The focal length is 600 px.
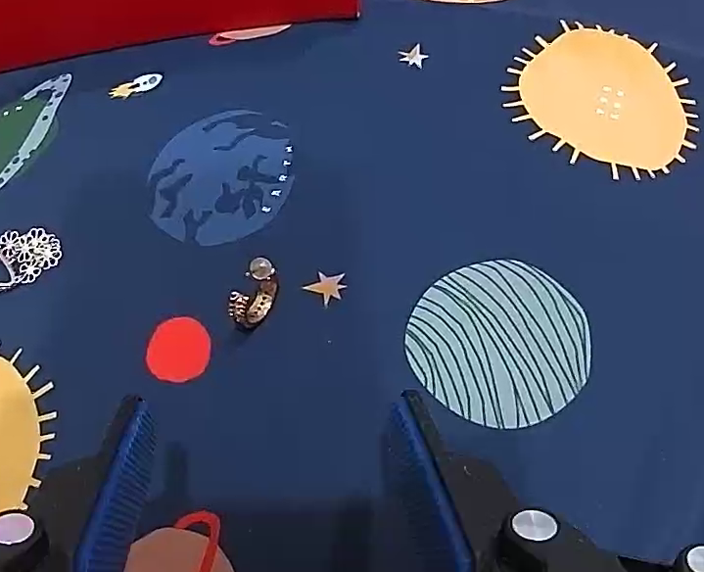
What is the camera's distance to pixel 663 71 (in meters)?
0.194

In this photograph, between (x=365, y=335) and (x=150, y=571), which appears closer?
(x=150, y=571)

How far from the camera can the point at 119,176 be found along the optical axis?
19.8 cm

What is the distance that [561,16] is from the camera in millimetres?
212

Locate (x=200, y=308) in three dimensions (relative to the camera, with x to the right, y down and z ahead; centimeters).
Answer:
(-4.4, 0.7, 17.1)

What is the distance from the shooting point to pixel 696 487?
13.1 centimetres

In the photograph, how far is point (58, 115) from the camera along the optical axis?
0.218 meters

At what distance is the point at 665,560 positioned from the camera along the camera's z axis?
0.406ft

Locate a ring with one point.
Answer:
[256,295]

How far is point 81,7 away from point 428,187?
0.158m

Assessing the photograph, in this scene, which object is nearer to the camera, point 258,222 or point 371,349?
point 371,349

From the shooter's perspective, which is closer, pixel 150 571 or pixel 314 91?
pixel 150 571

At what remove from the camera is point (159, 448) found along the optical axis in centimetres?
15.2

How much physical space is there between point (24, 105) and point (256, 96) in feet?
0.348

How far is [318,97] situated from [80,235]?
95 millimetres

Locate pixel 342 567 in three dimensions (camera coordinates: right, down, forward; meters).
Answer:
(-0.001, 0.067, 0.134)

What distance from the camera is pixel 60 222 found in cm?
19.2

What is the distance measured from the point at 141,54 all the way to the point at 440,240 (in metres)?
0.149
